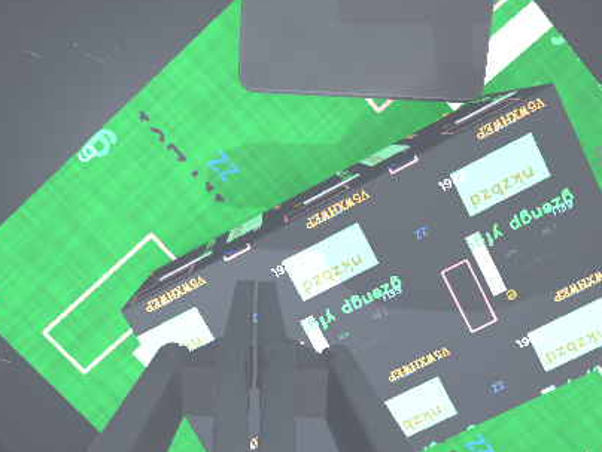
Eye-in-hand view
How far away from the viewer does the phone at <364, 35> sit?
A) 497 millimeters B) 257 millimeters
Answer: B
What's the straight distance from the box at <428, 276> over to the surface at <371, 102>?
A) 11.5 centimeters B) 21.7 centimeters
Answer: A
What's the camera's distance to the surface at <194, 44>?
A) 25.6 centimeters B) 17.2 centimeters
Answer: A
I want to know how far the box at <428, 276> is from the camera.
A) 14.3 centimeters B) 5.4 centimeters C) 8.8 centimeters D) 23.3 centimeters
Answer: D
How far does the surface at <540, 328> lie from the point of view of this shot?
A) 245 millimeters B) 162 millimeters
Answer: A
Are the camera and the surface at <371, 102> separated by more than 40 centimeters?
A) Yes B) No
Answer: B
